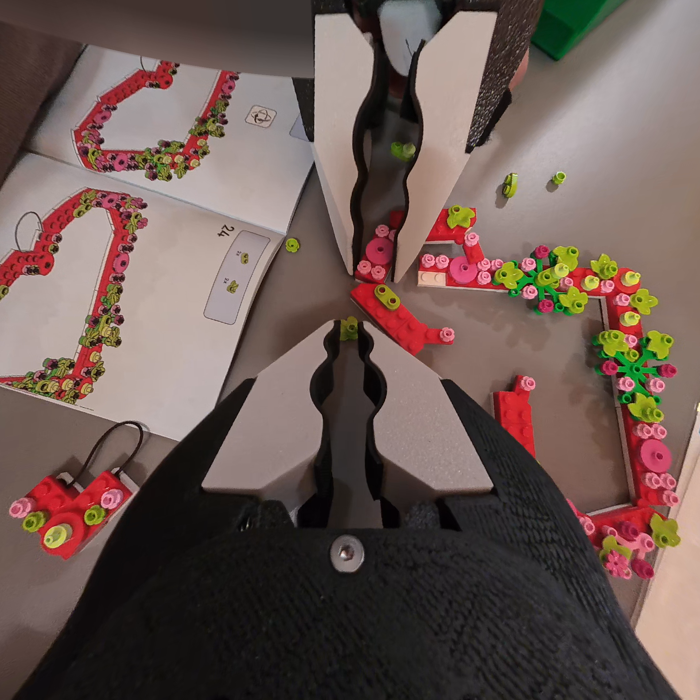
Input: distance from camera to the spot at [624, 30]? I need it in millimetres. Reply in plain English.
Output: The spot at [624, 30] appears at a camera distance of 232 millimetres.
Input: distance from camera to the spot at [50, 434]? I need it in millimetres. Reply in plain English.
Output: The spot at [50, 434] appears at a camera distance of 140 millimetres.
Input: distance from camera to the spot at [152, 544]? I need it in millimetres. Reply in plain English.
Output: The spot at [152, 544] appears at a camera distance of 55 millimetres.
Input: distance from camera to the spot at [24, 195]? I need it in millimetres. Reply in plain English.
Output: The spot at [24, 195] appears at a camera distance of 160 millimetres.
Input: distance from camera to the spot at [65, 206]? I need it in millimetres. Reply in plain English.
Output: The spot at [65, 206] appears at a camera distance of 159 millimetres.
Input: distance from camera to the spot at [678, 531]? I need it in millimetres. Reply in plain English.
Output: The spot at [678, 531] appears at a camera distance of 151 millimetres.
